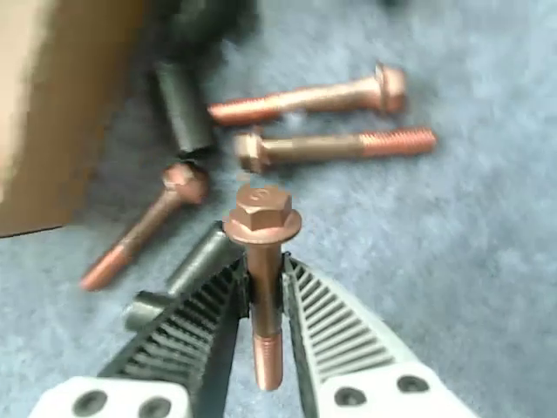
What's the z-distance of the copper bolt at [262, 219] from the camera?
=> Around 10.2 cm.
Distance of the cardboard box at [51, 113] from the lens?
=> Around 13.3 cm.
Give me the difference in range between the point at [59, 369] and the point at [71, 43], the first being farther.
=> Around 5.7 cm.
